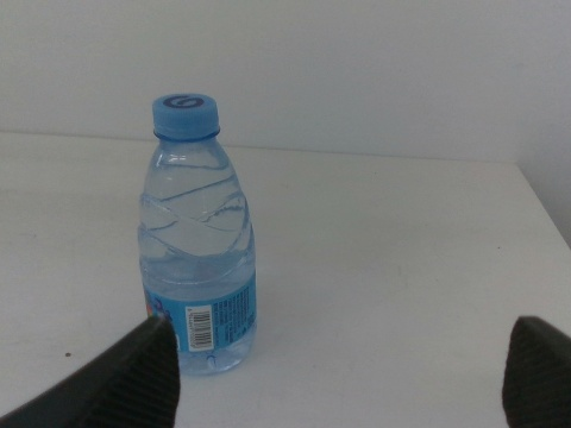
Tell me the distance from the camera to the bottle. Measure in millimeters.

286 millimetres.

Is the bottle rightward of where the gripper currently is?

No.

